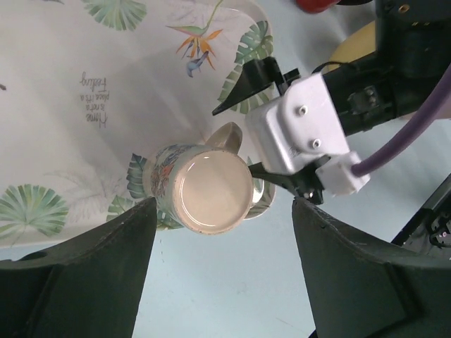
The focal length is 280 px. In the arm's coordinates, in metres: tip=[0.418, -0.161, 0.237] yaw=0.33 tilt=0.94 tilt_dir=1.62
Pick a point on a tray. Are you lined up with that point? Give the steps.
Tray: pixel (108, 80)
Where the gripper would land if lowered straight down: (191, 193)
Gap right in the image ≈ -0.070 m
Gap up in the image ≈ 0.128 m
Image right, in the arm's axes = (cos(yaw), sin(yaw)) = (cos(0.33), sin(0.33)) = (0.946, 0.324)
Image up, in the arm's axes = (-sin(yaw), cos(yaw)) = (-0.324, 0.946)
Move = gap right × image right + gap up × image up = -0.070 × (0.946, 0.324) + 0.128 × (-0.324, 0.946) = (-0.108, 0.098) m
New position = tip + move = (0.418, -0.161) + (-0.108, 0.098) = (0.310, -0.063) m
Distance to move = √((-0.108)² + 0.098²) = 0.146 m
Lined up (within 0.02 m)? 0.146 ≥ 0.02, so no
